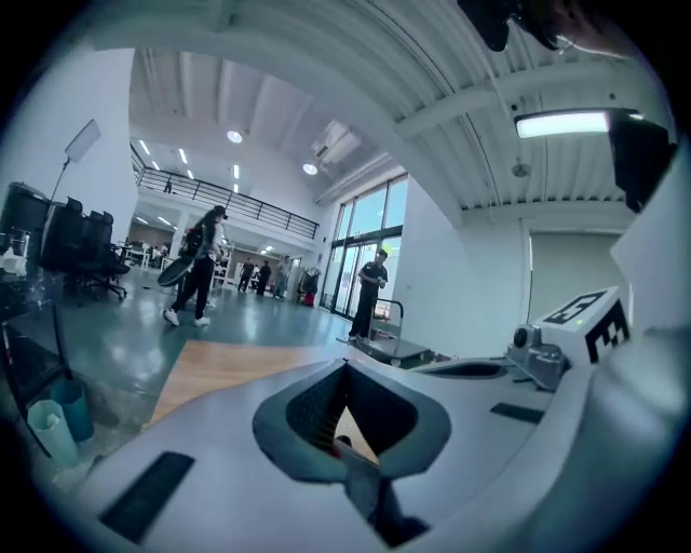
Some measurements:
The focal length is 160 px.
Guess how far the table at column 217, row 367 is from the lens. 0.50 metres.
the depth at the point at column 294, row 218? 6.67 metres.
Find the distance between the point at column 472, row 212 and the camera. 2.38 metres.
Give the depth of the point at column 448, row 287 relative to the camera. 2.63 metres.
